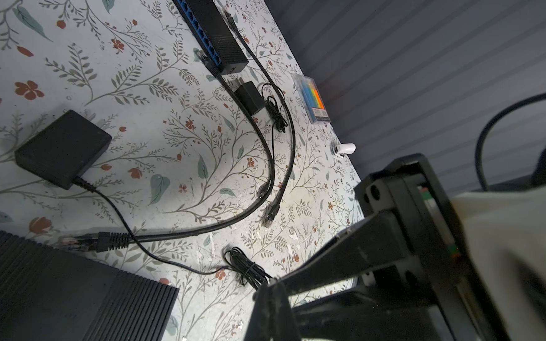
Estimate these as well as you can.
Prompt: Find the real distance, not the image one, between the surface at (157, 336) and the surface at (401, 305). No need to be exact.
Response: 17 cm

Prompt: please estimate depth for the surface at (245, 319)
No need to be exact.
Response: 24 cm

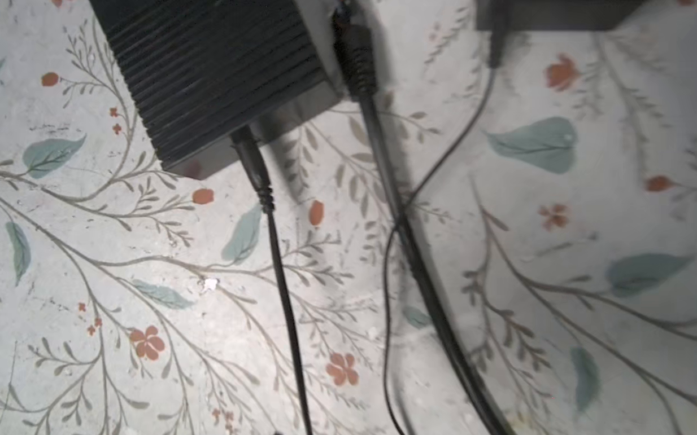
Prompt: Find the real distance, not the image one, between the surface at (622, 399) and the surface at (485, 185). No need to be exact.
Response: 10 cm

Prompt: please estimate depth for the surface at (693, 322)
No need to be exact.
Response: 14 cm

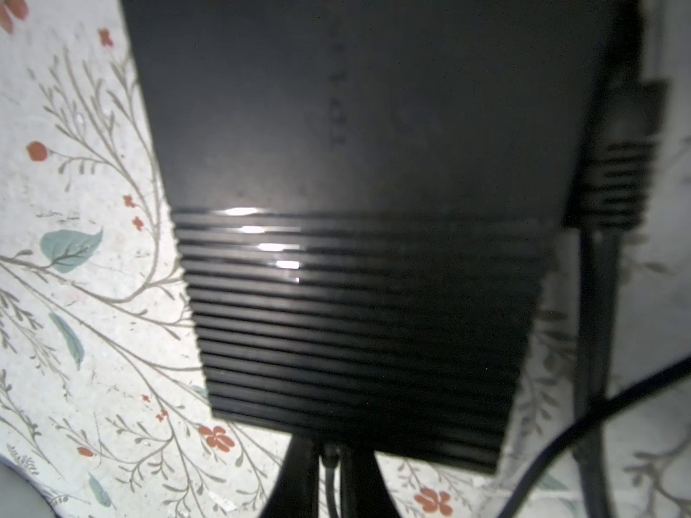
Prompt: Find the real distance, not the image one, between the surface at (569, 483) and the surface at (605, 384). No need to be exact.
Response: 4 cm

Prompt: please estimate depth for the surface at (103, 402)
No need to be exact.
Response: 13 cm

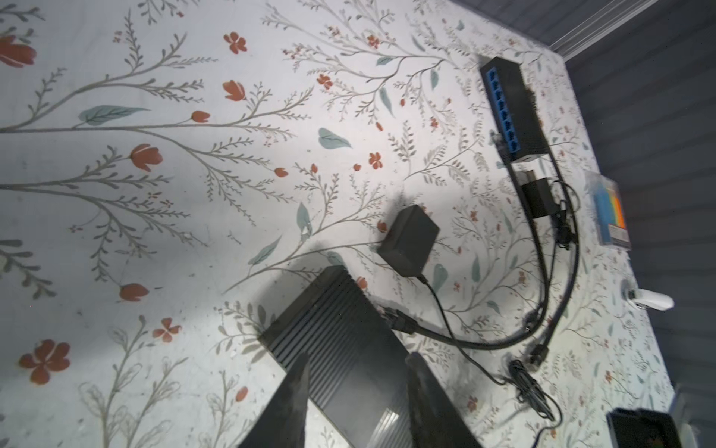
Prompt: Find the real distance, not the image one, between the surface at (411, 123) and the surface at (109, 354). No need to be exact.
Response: 29 cm

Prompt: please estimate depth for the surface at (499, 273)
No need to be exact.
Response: 30 cm

